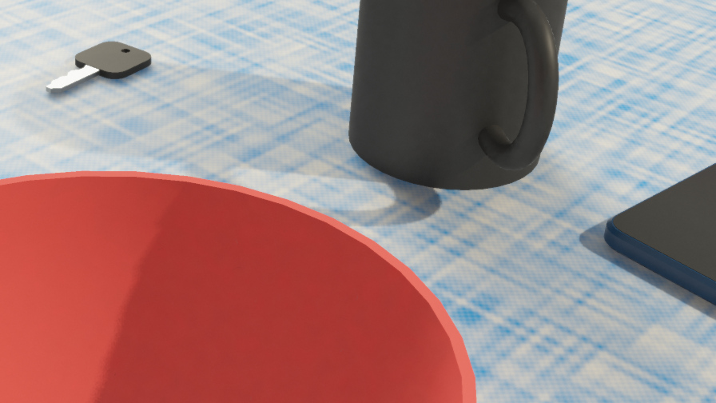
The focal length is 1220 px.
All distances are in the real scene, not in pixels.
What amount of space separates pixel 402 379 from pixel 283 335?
43mm

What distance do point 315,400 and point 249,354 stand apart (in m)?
0.03

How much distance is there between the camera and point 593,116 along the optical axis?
51.7 cm

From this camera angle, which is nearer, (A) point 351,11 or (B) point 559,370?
(B) point 559,370

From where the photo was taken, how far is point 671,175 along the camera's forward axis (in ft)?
1.57

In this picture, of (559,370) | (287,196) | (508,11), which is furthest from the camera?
(287,196)

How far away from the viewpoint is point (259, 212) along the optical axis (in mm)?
326

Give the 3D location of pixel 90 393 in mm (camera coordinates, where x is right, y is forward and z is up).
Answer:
(-71, 325, -51)

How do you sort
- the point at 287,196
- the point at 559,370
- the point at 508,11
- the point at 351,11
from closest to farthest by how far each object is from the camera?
1. the point at 559,370
2. the point at 508,11
3. the point at 287,196
4. the point at 351,11

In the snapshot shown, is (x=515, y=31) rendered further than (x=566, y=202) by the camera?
No

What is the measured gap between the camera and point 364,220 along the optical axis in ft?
1.41

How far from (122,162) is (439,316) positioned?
0.660ft

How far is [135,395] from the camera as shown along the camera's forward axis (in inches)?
12.86

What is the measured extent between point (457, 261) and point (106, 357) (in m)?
0.13

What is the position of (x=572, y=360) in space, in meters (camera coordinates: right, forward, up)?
(0.065, 0.370, -0.048)

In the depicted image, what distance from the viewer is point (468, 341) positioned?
37.4 cm

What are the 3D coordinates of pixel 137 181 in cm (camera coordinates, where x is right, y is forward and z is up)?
(-6.0, 32.9, 0.5)

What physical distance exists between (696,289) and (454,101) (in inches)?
4.16

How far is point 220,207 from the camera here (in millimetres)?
329

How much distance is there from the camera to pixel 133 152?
1.504ft

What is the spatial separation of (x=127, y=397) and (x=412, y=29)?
17.1cm

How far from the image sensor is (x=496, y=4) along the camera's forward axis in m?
0.42

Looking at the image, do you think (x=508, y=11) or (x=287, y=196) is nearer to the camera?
(x=508, y=11)
